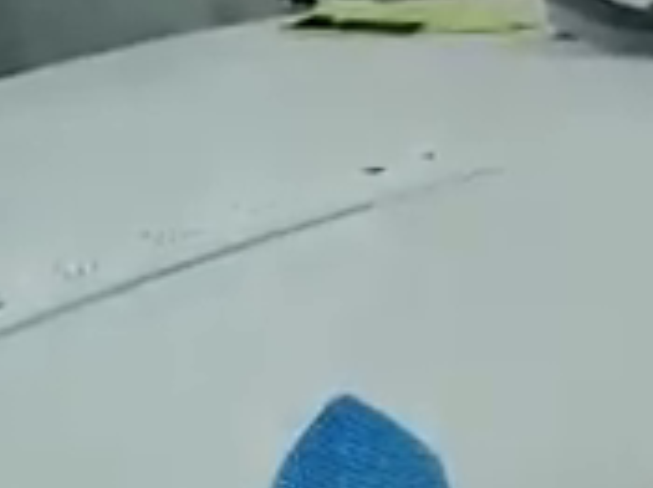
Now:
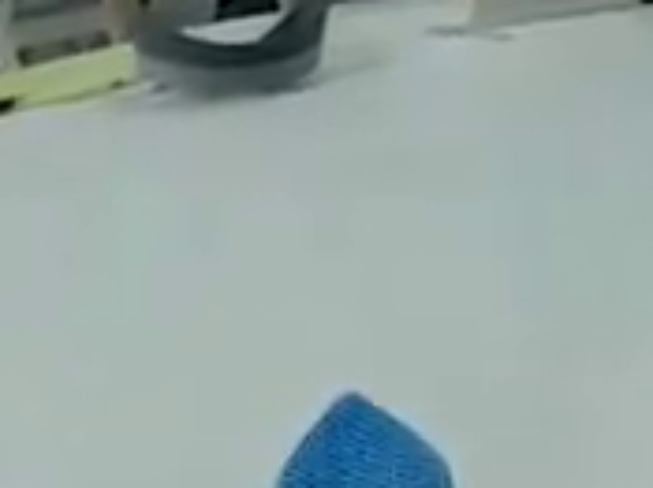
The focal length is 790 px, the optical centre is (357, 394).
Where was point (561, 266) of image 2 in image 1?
out of view
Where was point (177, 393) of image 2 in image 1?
out of view
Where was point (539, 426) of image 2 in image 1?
out of view
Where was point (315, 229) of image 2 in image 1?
out of view
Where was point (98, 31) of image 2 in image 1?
out of view
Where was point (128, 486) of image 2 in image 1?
out of view
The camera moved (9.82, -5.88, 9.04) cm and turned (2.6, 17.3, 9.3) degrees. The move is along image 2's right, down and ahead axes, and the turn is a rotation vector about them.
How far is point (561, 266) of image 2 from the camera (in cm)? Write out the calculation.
Match in image 1: out of view, so can't triangulate
Depth ≈ 31.4 cm
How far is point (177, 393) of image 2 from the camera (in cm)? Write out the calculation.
Match in image 1: out of view, so can't triangulate
Depth ≈ 24.1 cm
